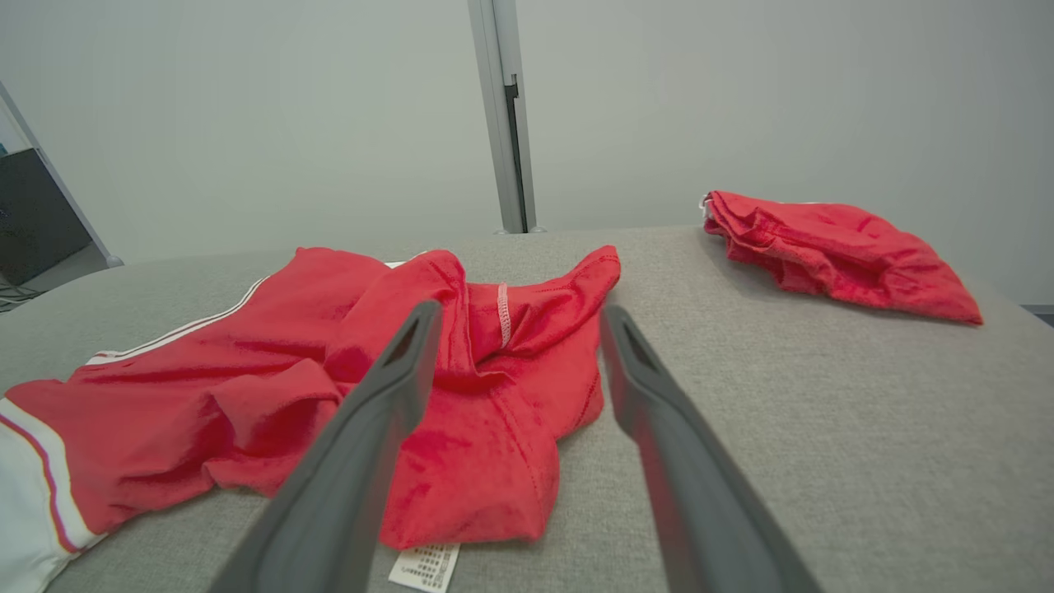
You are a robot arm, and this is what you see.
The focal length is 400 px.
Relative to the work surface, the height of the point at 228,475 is 1.7 centimeters.
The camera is 18.3 centimeters above the work surface.
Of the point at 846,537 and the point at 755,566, the point at 755,566 is higher.
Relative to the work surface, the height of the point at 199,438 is 3.3 centimeters.
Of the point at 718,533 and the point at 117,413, the point at 117,413 is lower.
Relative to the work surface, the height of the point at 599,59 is 12.1 centimeters.
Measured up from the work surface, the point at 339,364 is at 4.1 centimeters.
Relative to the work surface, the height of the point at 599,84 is 8.9 centimeters.
